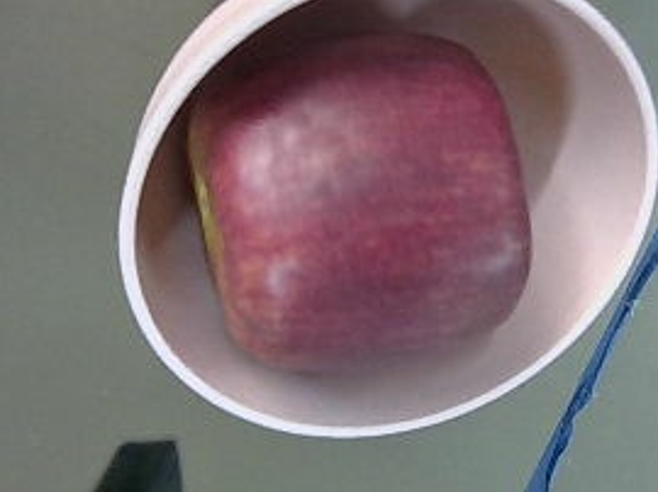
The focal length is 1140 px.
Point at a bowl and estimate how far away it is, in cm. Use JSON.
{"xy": [569, 76], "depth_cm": 26.8}
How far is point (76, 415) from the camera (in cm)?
31.3
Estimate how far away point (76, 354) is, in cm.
30.2
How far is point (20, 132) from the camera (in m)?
0.266
